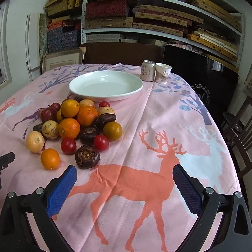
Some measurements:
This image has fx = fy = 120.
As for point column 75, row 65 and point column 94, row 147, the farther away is point column 75, row 65.
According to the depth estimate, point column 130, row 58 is 1.15m from the camera.
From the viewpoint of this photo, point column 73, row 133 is 0.21m away.
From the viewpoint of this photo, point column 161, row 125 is 0.28m away.
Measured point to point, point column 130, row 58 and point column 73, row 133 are 1.20m apart.
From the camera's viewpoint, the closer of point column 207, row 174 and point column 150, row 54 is point column 207, row 174.
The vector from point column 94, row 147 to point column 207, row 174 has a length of 0.22m.
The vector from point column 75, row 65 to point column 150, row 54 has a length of 0.79m.
